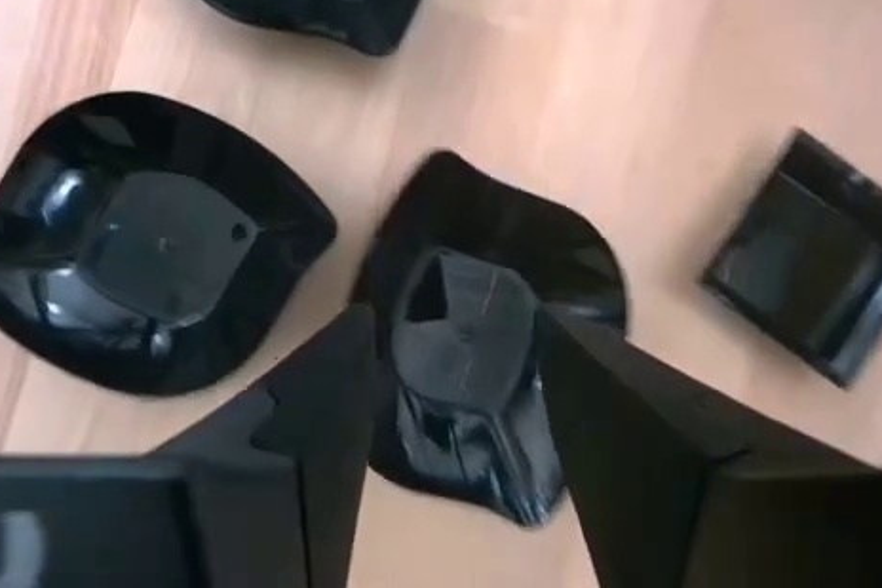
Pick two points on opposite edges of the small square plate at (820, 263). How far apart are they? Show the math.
Physical span ≈ 6.1 cm
Edges: (772, 335), (873, 183)
Span in the image = √((873 − 772)² + (335 − 183)²) = 182 px
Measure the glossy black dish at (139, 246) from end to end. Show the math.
Physical span ≈ 8.8 cm
Edges: (18, 154), (263, 335)
Span in the image = √((263 − 18)² + (335 − 154)²) = 305 px
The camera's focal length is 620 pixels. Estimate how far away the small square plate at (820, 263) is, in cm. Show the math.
Distance from the camera = focal length × physical span ÷ span in the image = 620 × 6.1 ÷ 182 = 20.8 cm
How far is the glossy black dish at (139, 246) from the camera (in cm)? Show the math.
Distance from the camera = focal length × physical span ÷ span in the image = 620 × 8.8 ÷ 305 = 17.9 cm
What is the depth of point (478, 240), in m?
0.183
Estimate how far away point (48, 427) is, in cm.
19.9
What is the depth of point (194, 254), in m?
0.199
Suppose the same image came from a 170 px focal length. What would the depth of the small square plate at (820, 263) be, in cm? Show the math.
Distance from the camera = focal length × physical span ÷ span in the image = 170 × 6.1 ÷ 182 = 5.7 cm
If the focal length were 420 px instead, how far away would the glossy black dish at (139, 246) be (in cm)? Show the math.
Distance from the camera = focal length × physical span ÷ span in the image = 420 × 8.8 ÷ 305 = 12.1 cm
